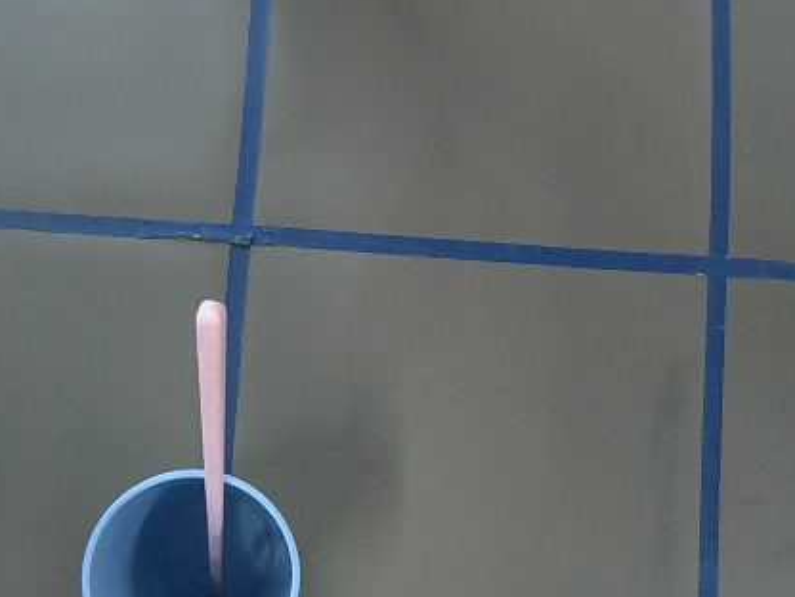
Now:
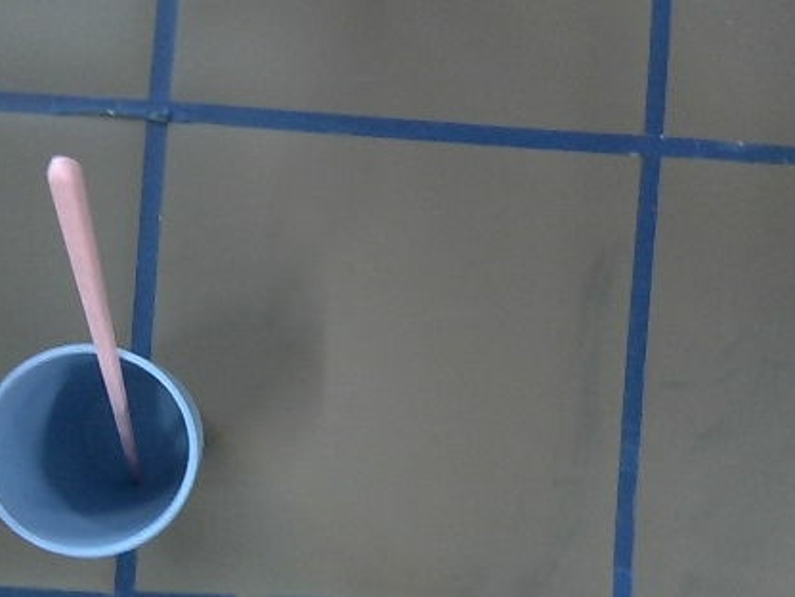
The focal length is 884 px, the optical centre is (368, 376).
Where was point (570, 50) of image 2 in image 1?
[636, 178]
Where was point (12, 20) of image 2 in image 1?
[105, 152]
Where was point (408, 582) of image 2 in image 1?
out of view
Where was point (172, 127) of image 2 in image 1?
[255, 249]
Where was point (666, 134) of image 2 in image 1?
[730, 255]
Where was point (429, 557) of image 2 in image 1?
out of view
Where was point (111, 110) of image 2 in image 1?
[198, 236]
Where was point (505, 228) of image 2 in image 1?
[578, 347]
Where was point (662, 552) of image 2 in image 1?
out of view
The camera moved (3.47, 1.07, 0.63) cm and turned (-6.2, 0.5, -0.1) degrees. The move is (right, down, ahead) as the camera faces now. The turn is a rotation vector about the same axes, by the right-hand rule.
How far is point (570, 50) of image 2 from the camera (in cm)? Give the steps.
In image 1: (636, 178)
Lens distortion: small
Corrected for the turn = (636, 178) rotated by (6.2, -0.5, 0.1) degrees = (636, 76)
Disparity in x = 636 − 570 = 66 px
Pixels from centre = 636 − 368 = 268 px
Depth = (focal length × move right − pixels from centre × move ahead) ÷ disparity = (884 × 3.47 − 268 × 0.63) ÷ 66 = (3067.48 − 168.84) ÷ 66 = 2898.64 ÷ 66 = 43.9 cm
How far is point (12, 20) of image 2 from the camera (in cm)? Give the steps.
In image 1: (105, 152)
Lens distortion: small
Corrected for the turn = (105, 152) rotated by (6.2, -0.5, 0.1) degrees = (88, 46)
Disparity in x = 88 − 12 = 76 px
Pixels from centre = 88 − 368 = -280 px
Depth = (focal length × move right − pixels from centre × move ahead) ÷ disparity = (884 × 3.47 − (-280) × 0.63) ÷ 76 = (3067.48 − (-176.4)) ÷ 76 = 3243.88 ÷ 76 = 42.7 cm
